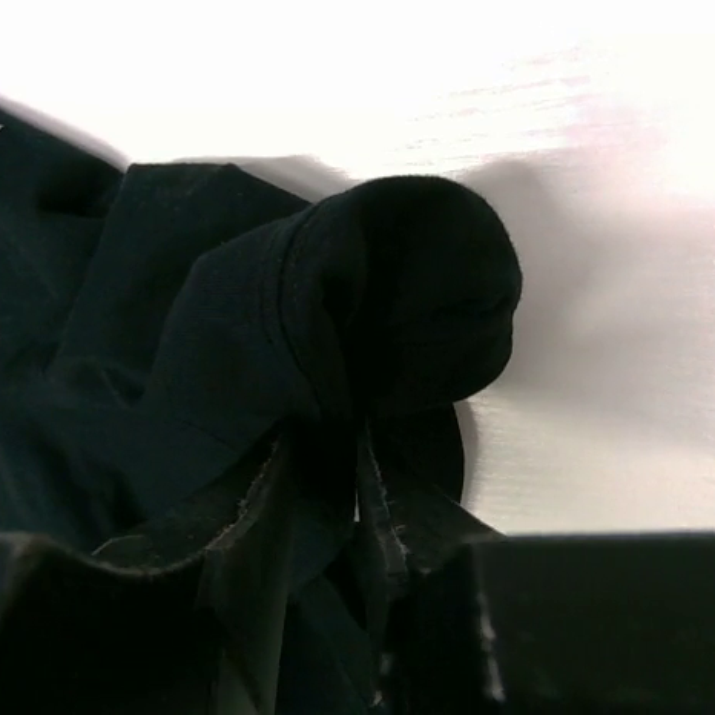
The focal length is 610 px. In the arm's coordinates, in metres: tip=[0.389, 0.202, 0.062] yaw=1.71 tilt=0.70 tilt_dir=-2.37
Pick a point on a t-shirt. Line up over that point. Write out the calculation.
T-shirt: pixel (392, 286)
Spot straight below the gripper: (327, 429)
Gap right in the picture ~ 0.015 m
Gap up in the picture ~ 0.036 m
Picture right, in the arm's axes = (cos(yaw), sin(yaw)) = (cos(1.71), sin(1.71)) = (-0.139, 0.990)
Picture up, in the arm's axes = (-sin(yaw), cos(yaw)) = (-0.990, -0.139)
Move = gap right * picture right + gap up * picture up = 0.015 * (-0.139, 0.990) + 0.036 * (-0.990, -0.139) = (-0.038, 0.010) m
New position = tip + move = (0.389, 0.202) + (-0.038, 0.010) = (0.351, 0.212) m
Length of the move = sqrt((-0.038)**2 + 0.010**2) = 0.039 m
Lined up before moving (within 0.02 m)? 0.039 >= 0.02, so no
